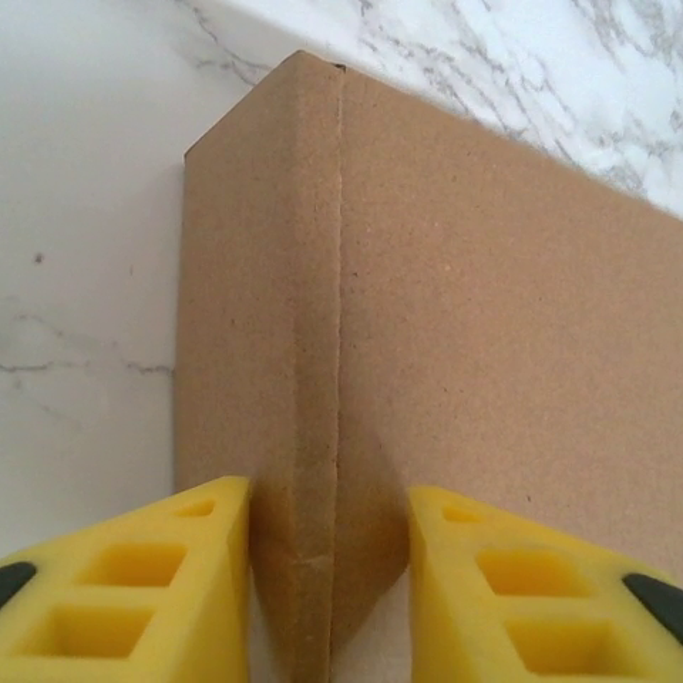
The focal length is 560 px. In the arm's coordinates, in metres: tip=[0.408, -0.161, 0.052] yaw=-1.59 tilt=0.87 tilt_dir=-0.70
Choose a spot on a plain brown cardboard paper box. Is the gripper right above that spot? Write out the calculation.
Plain brown cardboard paper box: at (420, 305)
Going straight down, the gripper lands at: (331, 512)
Error right in the picture ≈ 0.015 m
Error up in the picture ≈ 0.037 m
Picture right, in the arm's axes = (cos(yaw), sin(yaw)) = (cos(-1.59), sin(-1.59)) = (-0.019, -1.000)
Picture up, in the arm's axes = (-sin(yaw), cos(yaw)) = (1.000, -0.019)
Move = error right × picture right + error up × picture up = 0.015 × (-0.019, -1.000) + 0.037 × (1.000, -0.019) = (0.037, -0.016) m
New position = tip + move = (0.408, -0.161) + (0.037, -0.016) = (0.445, -0.177) m
Length of the move = √(0.037² + (-0.016)²) = 0.040 m
Lined up (within 0.02 m)? 0.040 ≥ 0.02, so no
